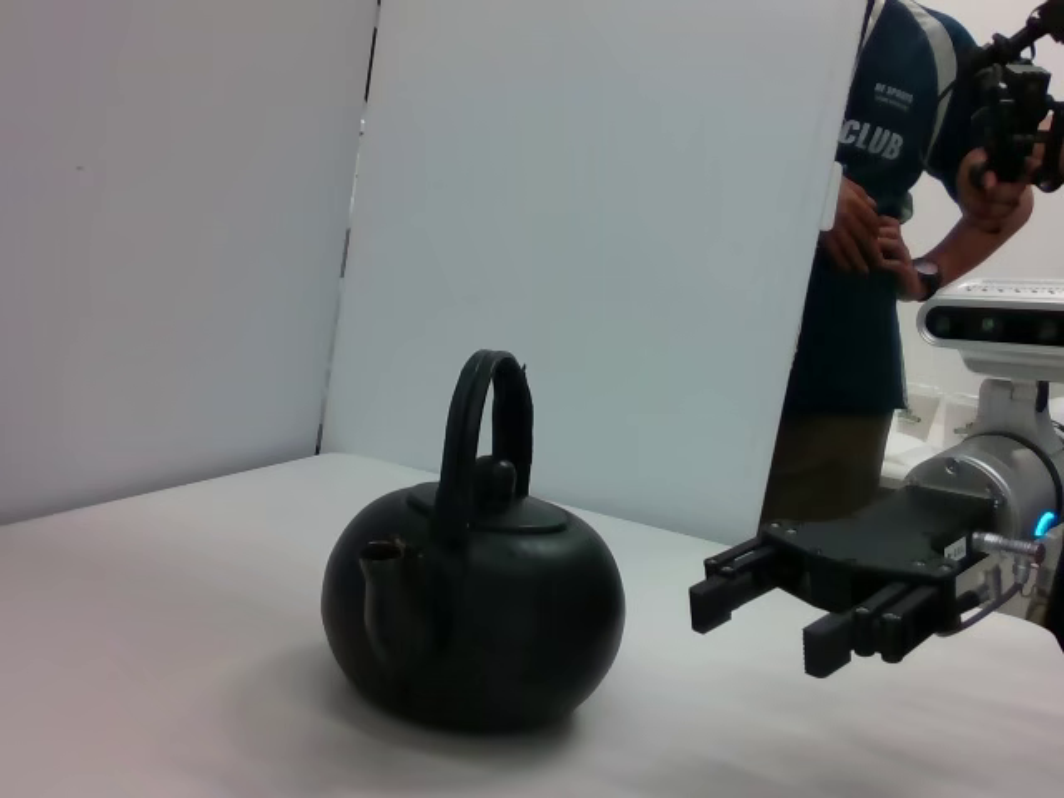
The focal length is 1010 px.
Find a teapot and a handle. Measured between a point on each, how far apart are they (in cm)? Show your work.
Teapot: pixel (474, 597), depth ≈ 39.8 cm
Handle: pixel (489, 366), depth ≈ 42.4 cm
Offset across the image ≈ 9.2 cm
Depth offset = 42.4 − 39.8 = 2.6 cm
Total distance = √(offset across the image² + depth offset²) = √(9.2² + 2.6²) = 9.6 cm
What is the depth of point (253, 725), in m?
0.403
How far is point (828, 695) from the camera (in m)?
0.531
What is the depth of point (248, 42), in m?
0.720
